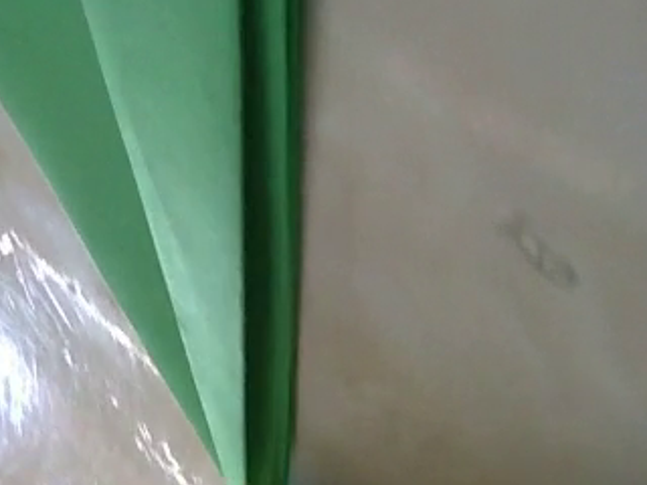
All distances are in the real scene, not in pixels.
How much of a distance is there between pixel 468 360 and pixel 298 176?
0.075 ft

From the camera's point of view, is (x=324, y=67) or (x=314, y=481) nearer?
(x=324, y=67)

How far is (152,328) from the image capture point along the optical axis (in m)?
0.10

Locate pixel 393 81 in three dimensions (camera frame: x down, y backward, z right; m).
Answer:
(-0.013, -0.065, 0.006)

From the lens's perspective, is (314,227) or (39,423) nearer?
(314,227)

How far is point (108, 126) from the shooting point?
0.312ft

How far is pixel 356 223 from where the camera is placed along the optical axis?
0.238ft

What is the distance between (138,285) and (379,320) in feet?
0.12

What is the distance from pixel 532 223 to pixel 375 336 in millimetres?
21

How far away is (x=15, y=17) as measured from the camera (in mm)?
97

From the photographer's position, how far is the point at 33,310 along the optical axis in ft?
0.39

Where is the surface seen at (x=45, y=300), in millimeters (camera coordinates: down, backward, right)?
(9, -116, -41)

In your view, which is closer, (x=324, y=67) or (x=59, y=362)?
(x=324, y=67)

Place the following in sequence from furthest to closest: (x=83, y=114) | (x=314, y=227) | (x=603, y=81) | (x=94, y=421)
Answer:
(x=94, y=421) > (x=83, y=114) > (x=314, y=227) > (x=603, y=81)

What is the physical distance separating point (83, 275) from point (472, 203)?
6.2 centimetres

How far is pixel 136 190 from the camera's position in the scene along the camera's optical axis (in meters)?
0.10

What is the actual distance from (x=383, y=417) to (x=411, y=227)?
0.85 inches

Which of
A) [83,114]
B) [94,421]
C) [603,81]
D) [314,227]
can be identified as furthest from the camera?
[94,421]

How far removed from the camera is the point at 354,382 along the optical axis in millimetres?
80

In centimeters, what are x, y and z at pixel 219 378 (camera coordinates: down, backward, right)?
(1.6, -9.1, -1.2)

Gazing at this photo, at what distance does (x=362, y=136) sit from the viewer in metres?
0.07

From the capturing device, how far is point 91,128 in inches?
3.79
